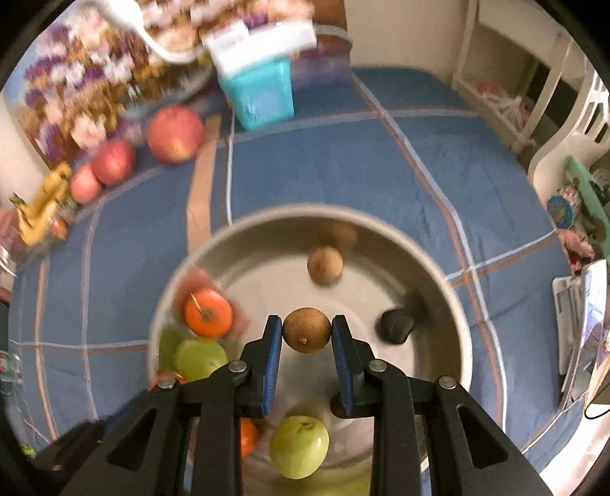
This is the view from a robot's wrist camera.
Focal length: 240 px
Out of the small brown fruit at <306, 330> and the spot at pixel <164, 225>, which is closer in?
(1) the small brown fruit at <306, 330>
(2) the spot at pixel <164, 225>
1
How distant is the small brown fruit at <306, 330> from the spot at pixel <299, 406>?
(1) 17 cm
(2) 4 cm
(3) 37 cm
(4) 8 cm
4
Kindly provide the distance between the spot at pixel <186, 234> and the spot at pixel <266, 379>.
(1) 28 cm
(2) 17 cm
2
